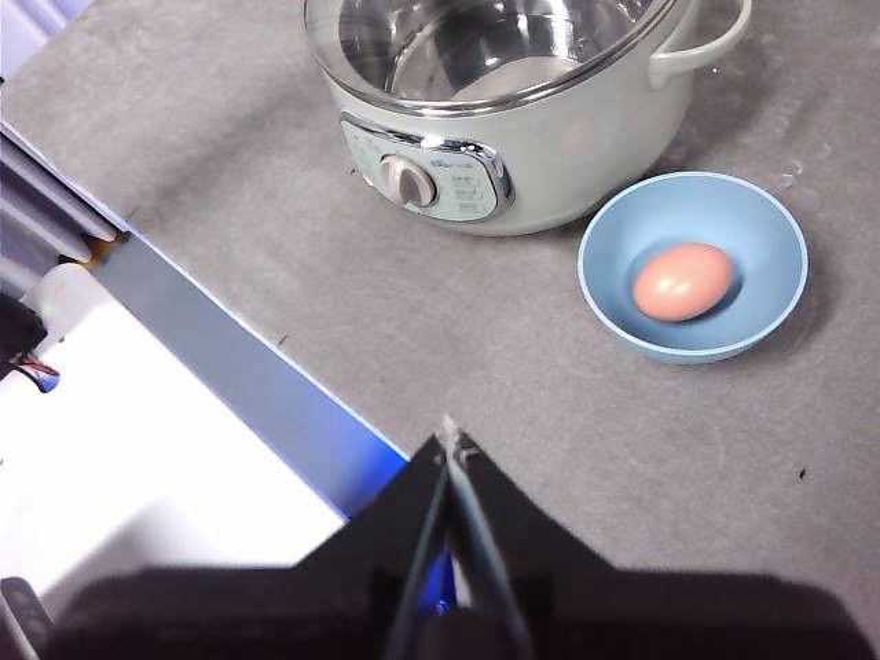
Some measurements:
What does the egg measure across? I need it in millimeters. Leave out the unit.
58
Estimate how far from the lens the plate is. I need it in millimeters. Leave out the unit.
385
distance from camera to the egg? I need it in millimeters. Leave out the unit.
361
